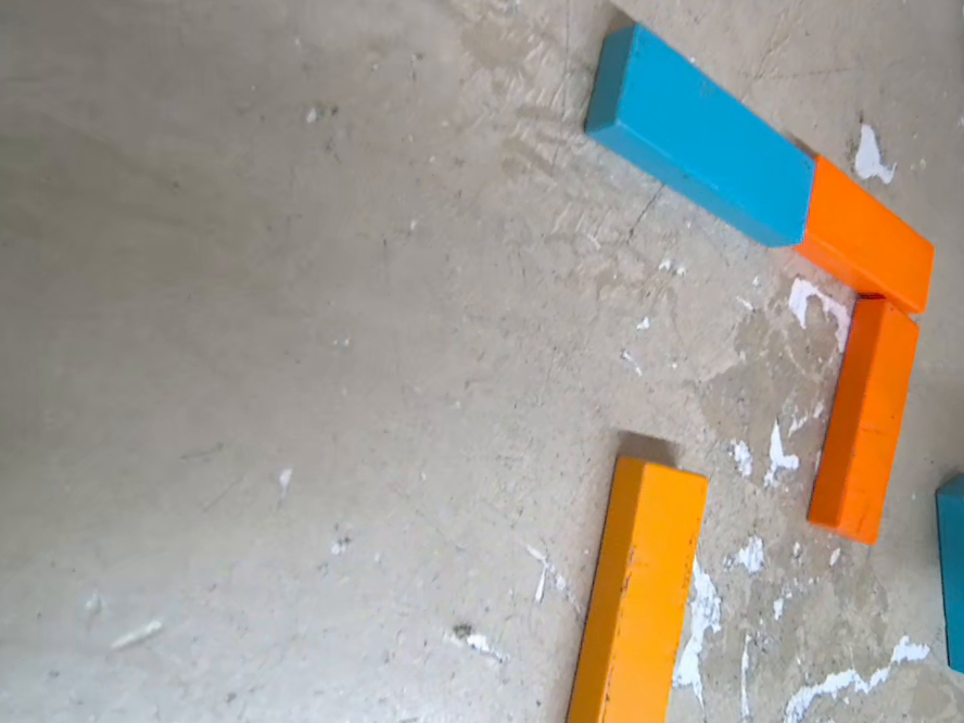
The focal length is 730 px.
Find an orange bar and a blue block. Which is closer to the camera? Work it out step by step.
Orange bar: pixel (861, 242), depth ≈ 27.9 cm
Blue block: pixel (673, 124), depth ≈ 21.3 cm
Comparison: 21.3 < 27.9
Closer: blue block
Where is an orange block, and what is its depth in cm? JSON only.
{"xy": [658, 499], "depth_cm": 21.9}
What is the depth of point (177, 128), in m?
0.148
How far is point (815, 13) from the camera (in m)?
0.278
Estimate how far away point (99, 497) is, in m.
0.143
